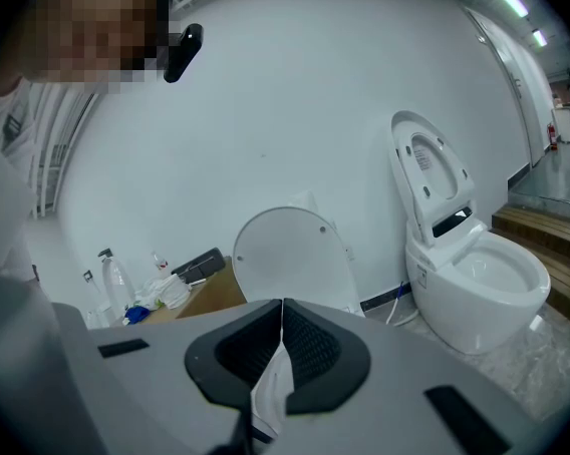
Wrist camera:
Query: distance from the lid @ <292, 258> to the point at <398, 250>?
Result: 675 millimetres
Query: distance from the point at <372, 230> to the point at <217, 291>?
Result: 798 millimetres
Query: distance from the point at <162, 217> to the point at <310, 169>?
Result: 889 millimetres
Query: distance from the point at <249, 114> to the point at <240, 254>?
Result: 644 millimetres
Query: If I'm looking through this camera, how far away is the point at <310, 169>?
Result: 665 millimetres
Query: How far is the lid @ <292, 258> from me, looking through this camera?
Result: 457 millimetres
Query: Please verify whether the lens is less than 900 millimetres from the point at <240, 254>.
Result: yes
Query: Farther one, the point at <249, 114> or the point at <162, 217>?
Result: the point at <162, 217>
